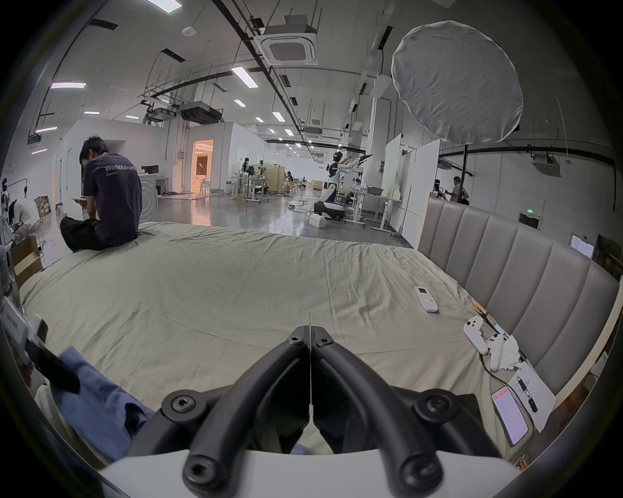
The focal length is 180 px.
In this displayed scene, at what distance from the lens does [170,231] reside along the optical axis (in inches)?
34.30

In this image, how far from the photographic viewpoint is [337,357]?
0.07 metres

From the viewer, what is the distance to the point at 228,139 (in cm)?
578.3

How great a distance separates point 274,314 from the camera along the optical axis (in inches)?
16.90

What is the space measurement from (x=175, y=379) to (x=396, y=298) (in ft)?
2.02

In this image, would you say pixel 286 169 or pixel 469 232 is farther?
pixel 286 169

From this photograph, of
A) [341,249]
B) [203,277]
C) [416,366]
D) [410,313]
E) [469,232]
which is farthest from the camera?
[341,249]

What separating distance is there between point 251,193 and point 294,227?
12.740 feet

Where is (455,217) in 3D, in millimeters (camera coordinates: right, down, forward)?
(692, -154, 707)

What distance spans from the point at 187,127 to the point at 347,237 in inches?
309.29

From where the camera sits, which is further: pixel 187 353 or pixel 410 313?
pixel 410 313

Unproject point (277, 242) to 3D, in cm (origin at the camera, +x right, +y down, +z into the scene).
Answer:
(-17.1, -3.7, 92.1)

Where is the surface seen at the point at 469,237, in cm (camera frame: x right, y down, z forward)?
(68.0, -5.1, 60.2)

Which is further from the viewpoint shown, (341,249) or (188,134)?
(188,134)

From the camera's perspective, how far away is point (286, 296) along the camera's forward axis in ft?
1.66

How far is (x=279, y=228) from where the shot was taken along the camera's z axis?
10.090ft

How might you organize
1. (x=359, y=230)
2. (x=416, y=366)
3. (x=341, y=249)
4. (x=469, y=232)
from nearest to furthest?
(x=416, y=366) → (x=469, y=232) → (x=341, y=249) → (x=359, y=230)

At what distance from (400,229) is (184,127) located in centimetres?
844.7

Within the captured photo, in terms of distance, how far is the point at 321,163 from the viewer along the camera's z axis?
21.796 feet

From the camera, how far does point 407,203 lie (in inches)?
125.68

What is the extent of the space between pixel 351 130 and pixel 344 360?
25.980 ft

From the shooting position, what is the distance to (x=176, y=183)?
18.872ft

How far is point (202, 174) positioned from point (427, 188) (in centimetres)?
770.1
